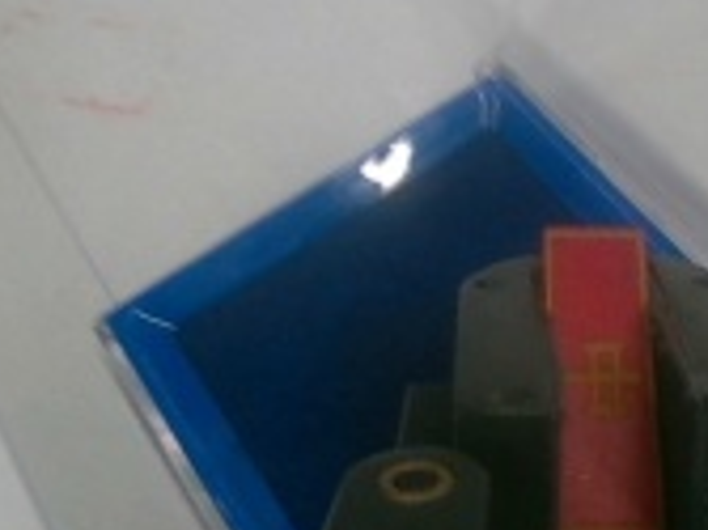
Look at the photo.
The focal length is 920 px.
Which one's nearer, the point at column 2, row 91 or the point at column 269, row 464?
Comparing the point at column 2, row 91 with the point at column 269, row 464, the nearer to the camera is the point at column 269, row 464.

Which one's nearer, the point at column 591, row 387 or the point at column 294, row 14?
Comparing the point at column 591, row 387 with the point at column 294, row 14, the nearer to the camera is the point at column 591, row 387.

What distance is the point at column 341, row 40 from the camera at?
The range from the camera to the point at column 341, row 40 is 205 millimetres.

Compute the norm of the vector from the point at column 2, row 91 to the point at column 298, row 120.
The real-world distance between the point at column 2, row 91 and the point at column 298, row 120 is approximately 68 millimetres.

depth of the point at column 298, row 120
As far as I can tell, the point at column 298, row 120 is 196 millimetres from the camera.

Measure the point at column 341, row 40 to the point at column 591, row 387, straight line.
Measured point to point, the point at column 341, row 40 and the point at column 591, row 387 are 134 millimetres apart.

